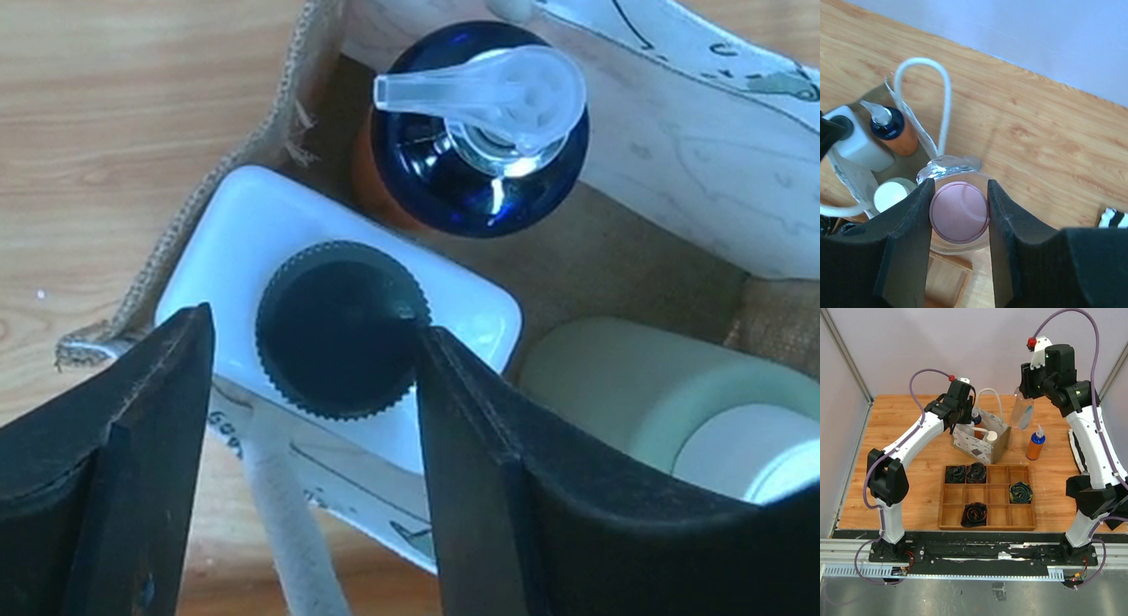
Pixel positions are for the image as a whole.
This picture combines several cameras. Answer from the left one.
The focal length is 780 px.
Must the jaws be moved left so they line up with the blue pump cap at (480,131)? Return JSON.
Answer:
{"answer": false}
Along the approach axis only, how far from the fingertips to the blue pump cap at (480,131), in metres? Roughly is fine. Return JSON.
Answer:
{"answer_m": 0.04}
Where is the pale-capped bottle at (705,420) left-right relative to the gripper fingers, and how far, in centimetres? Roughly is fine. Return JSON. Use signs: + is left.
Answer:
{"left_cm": -10}
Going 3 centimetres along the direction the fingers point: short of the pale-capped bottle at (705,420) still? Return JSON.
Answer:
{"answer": false}
